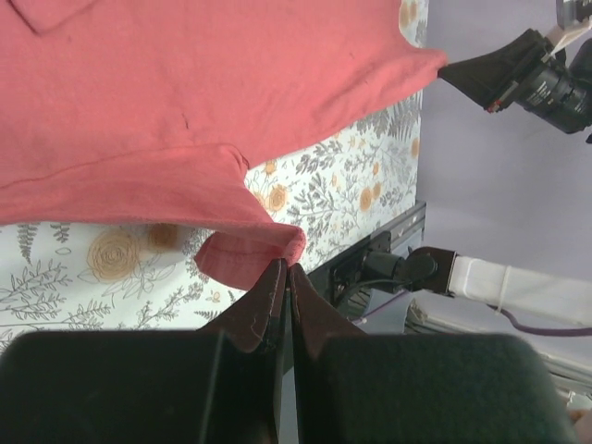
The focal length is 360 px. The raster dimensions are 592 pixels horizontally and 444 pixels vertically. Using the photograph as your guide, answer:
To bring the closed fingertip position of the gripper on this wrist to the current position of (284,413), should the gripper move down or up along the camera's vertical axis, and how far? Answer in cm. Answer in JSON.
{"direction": "down", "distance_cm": 3.6}

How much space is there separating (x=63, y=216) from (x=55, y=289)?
6.3 centimetres

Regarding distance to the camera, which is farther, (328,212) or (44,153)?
(328,212)

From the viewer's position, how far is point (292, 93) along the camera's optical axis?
39.2 cm

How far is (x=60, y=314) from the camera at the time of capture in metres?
0.24

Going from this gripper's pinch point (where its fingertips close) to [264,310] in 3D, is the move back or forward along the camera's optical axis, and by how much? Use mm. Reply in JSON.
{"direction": "back", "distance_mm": 58}

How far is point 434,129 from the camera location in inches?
29.24

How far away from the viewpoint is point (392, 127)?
2.027 ft

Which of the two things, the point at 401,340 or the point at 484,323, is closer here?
the point at 401,340

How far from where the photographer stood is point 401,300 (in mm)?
802

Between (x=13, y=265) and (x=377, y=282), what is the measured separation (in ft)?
1.56

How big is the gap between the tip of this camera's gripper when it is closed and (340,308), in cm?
44.6

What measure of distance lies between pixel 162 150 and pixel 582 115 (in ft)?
1.77

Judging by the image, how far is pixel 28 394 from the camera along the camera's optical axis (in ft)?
0.10

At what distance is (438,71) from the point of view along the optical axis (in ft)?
1.71

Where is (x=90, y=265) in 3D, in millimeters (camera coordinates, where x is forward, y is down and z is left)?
(254, 28, 140)

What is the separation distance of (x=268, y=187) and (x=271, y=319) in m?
0.31

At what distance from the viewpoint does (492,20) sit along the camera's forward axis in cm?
63.0

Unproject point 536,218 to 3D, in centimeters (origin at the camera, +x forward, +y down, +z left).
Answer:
(68.5, -1.3, -47.2)

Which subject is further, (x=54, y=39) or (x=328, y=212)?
(x=328, y=212)

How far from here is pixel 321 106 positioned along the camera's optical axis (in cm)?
43.4

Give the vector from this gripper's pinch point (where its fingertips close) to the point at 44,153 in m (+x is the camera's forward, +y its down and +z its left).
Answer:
(0.071, -0.062, 0.149)

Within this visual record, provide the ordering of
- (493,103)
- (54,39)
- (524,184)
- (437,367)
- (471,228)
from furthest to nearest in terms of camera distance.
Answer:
(471,228) > (524,184) > (493,103) > (54,39) > (437,367)

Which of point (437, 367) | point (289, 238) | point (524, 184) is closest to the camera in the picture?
point (437, 367)

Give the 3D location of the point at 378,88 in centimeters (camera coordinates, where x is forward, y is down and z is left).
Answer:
(46.8, -17.7, -11.7)

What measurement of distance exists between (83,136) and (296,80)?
0.23 m

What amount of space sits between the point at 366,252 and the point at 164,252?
380mm
